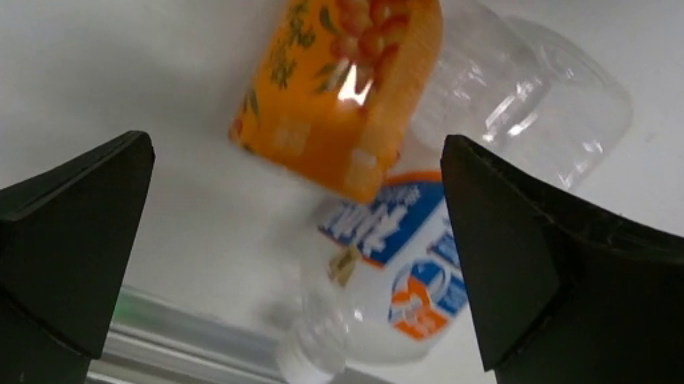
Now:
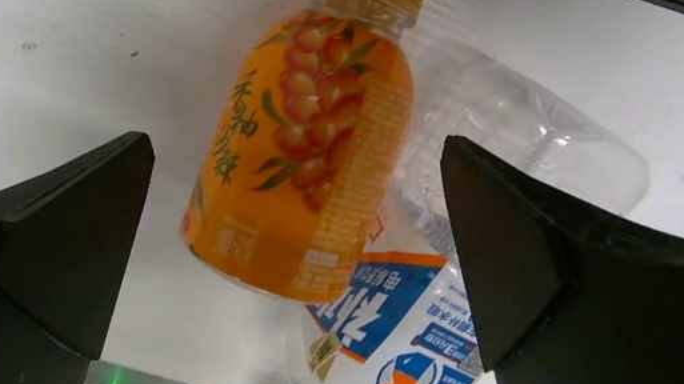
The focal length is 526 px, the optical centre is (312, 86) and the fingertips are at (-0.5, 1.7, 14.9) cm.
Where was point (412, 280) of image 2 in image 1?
[430, 196]
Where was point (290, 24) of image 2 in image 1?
out of view
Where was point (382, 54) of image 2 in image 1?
out of view
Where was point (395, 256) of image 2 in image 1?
[414, 176]
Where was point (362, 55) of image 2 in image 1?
out of view
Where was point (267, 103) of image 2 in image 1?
[324, 18]
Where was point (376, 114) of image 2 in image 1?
[418, 34]
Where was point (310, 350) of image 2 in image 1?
[329, 264]
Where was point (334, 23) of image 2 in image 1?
out of view
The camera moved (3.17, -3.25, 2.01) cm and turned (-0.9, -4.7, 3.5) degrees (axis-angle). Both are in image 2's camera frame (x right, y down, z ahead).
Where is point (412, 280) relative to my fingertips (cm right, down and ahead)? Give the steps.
Same point in image 1: (430, 196)
Lens distortion: small
With the camera's turn undone = (430, 196) rotated by (0.9, 4.7, -3.5) degrees = (482, 181)
Shift in y = 181 - 280 = -99 px
Pixels from centre = 181 - 86 = 95 px
Depth = (focal length * move down - pixels from centre * move ahead) / shift = (526 * (-3.25) - 95 * 2.01) / (-99) = (-1709.5 - 190.95) / (-99) = -1900.45 / (-99) = 19.2 cm
Right of the camera = (x - centre x) * depth / focal length = (412 - 312) * 19.2 / 526 = 3.7 cm
Down from the camera = (y - centre y) * depth / focal length = (280 - 86) * 19.2 / 526 = 7.1 cm
Offset = (right, down, depth) - fingertips = (3.7, 7.1, 19.2) - (-0.5, 1.7, 14.9) = (4.2, 5.4, 4.3) cm
Is that point where the fingertips would close? no
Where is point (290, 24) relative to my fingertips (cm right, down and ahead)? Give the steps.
Same point in image 1: out of view, so can't triangulate
Estimated depth ~ 17.6 cm
Right of the camera = (x - centre x) * depth / focal length = (290 - 312) * 17.6 / 526 = -0.7 cm
Down from the camera = (y - centre y) * depth / focal length = (24 - 86) * 17.6 / 526 = -2.1 cm
Offset = (right, down, depth) - fingertips = (-0.7, -2.1, 17.6) - (-0.5, 1.7, 14.9) = (-0.2, -3.8, 2.7) cm
Is that point where the fingertips would close? no
